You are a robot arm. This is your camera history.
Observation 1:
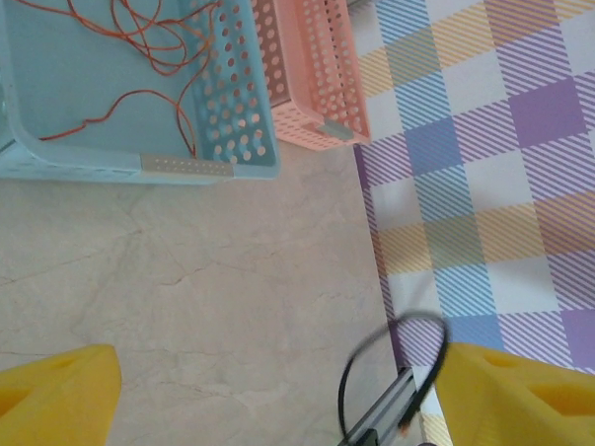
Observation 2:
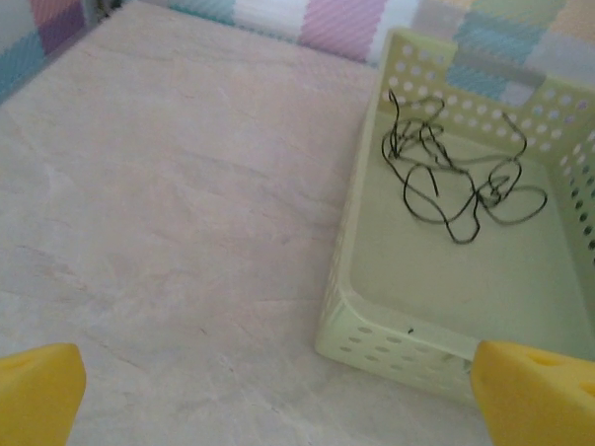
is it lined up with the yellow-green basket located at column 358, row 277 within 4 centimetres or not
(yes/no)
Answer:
No
